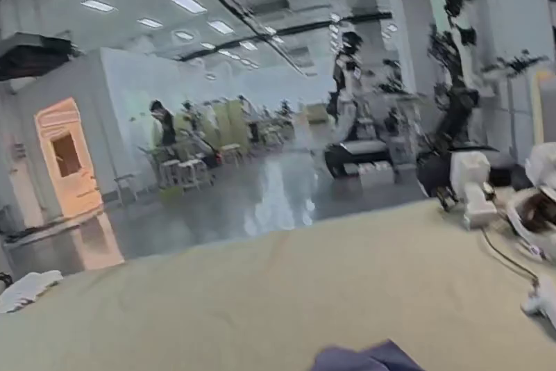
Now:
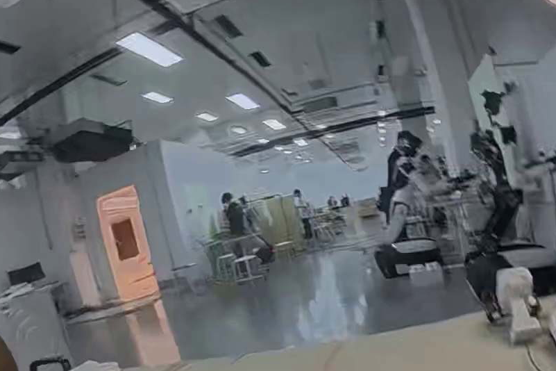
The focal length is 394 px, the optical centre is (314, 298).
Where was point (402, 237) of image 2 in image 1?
[351, 138]
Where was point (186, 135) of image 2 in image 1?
[128, 43]
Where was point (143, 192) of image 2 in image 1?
[83, 103]
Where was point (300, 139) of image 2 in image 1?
[248, 43]
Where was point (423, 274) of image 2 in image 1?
[372, 174]
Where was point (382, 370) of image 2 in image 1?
[332, 252]
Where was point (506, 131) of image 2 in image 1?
[465, 33]
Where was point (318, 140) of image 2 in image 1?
[267, 44]
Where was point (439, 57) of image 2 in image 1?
out of view
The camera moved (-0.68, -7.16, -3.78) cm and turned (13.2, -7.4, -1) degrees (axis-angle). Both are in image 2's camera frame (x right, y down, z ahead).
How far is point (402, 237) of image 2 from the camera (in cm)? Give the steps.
In image 1: (351, 138)
Lens distortion: too large to triangulate
Depth by eye ≈ 435.8 cm
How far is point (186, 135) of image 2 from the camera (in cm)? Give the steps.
In image 1: (128, 43)
Lens distortion: too large to triangulate
Depth by eye ≈ 752.5 cm
